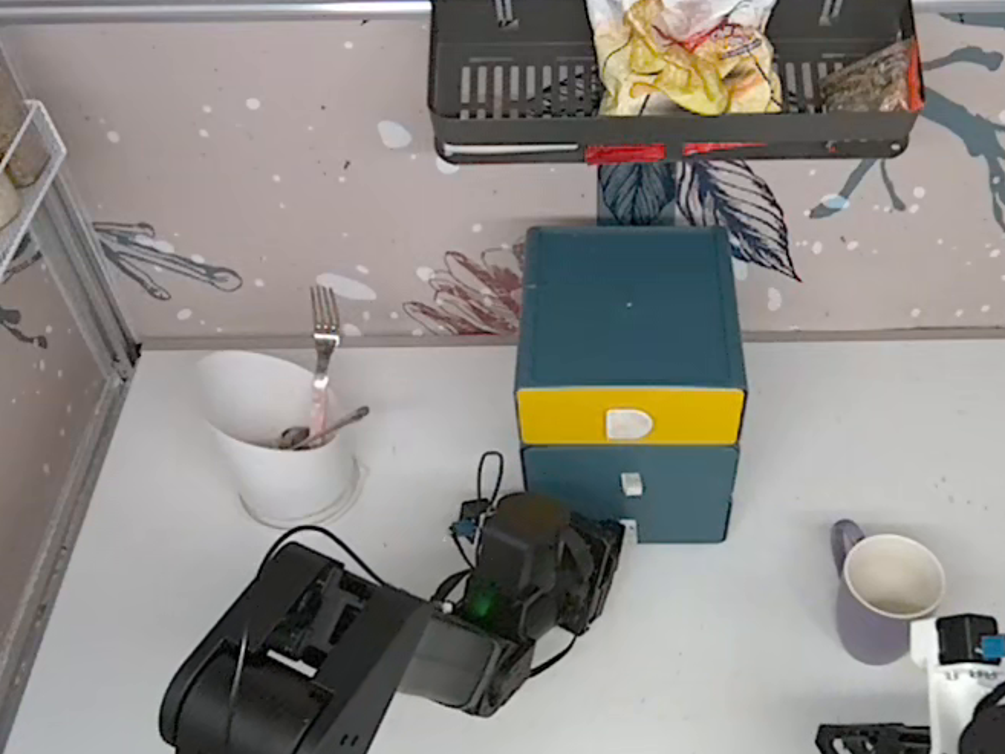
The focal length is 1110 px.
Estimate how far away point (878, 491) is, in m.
1.097
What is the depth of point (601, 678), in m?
0.973
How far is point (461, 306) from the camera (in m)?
1.247
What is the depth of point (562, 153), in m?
0.933
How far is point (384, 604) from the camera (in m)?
0.595
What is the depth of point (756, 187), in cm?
115.9
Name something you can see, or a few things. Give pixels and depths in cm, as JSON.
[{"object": "white utensil cup", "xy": [311, 476], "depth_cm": 102.6}, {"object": "metal fork", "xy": [328, 315], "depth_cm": 104.6}]
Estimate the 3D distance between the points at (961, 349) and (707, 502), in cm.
42.0
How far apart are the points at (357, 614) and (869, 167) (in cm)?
76.2
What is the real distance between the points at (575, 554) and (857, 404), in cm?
47.0
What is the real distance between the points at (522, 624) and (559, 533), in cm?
7.3
